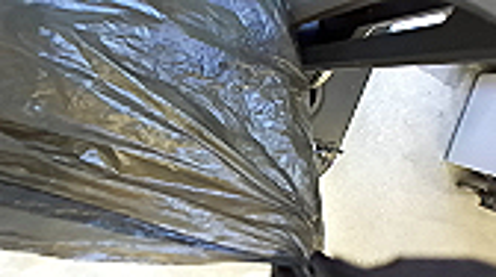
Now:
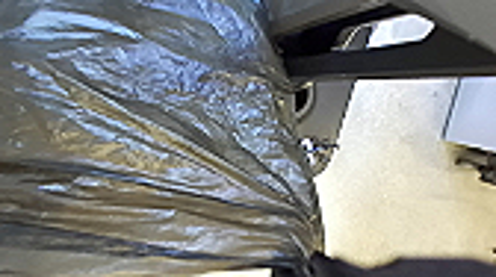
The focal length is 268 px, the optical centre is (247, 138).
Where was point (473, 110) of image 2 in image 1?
[478, 134]
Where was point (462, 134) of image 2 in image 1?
[466, 155]
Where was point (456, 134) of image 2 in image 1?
[459, 155]
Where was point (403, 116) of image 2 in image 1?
[407, 133]
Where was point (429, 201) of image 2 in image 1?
[427, 222]
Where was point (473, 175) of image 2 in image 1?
[473, 199]
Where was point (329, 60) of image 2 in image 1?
[345, 47]
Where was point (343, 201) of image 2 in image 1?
[341, 212]
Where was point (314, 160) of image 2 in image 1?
[318, 162]
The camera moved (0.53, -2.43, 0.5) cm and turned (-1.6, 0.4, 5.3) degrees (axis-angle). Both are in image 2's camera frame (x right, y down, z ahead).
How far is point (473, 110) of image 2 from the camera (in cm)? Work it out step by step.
Same point in image 1: (478, 134)
Lens distortion: small
With the camera's turn undone = (478, 134) rotated by (1.6, -0.4, -5.3) degrees = (474, 105)
Parallax in y = 105 - 110 = -5 px, too small to triangulate
Depth ≈ 122.3 cm
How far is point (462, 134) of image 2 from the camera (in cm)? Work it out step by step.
Same point in image 1: (466, 155)
Lens distortion: small
With the camera's turn undone = (466, 155) rotated by (1.6, -0.4, -5.3) degrees = (463, 127)
Parallax in y = 127 - 134 = -7 px, too small to triangulate
Depth ≈ 125.9 cm
